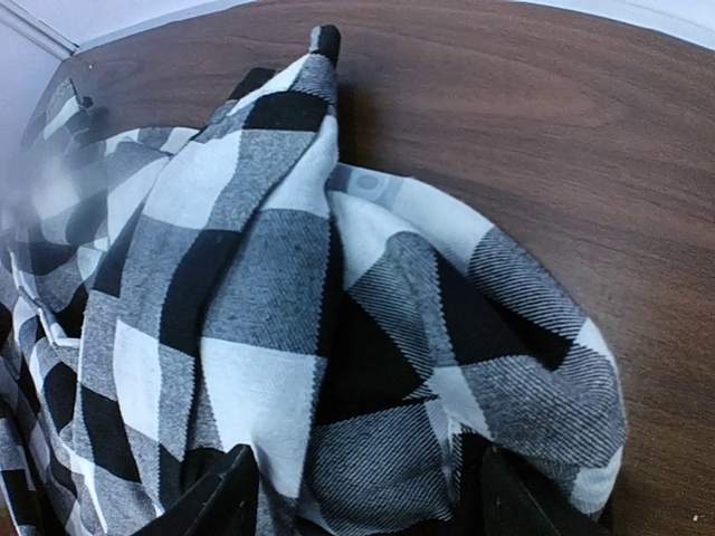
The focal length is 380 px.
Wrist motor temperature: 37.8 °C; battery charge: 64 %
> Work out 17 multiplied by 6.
17 multiplied by 6 is 102.
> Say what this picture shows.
A crumpled black, white and grey checked cloth, possibly a shirt, lies on a dark brown wood-grain surface, with dark gripper tips at the bottom edge.
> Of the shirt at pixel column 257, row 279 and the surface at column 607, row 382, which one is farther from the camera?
shirt at pixel column 257, row 279
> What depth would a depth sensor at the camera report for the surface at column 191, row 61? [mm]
208
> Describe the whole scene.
A rumpled piece of checked fabric in black, white and grey covers much of a dark brown wood-grain surface. Two dark gripper tips reach in from the bottom edge of the view. A pale border runs along the top, and the left side of the picture looks hazy.
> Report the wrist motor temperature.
The wrist motor temperature is 37.8 °C.
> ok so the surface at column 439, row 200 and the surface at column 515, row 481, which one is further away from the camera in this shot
surface at column 439, row 200
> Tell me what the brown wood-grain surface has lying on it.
A crumpled checked cloth is lying on the brown wood-grain surface.
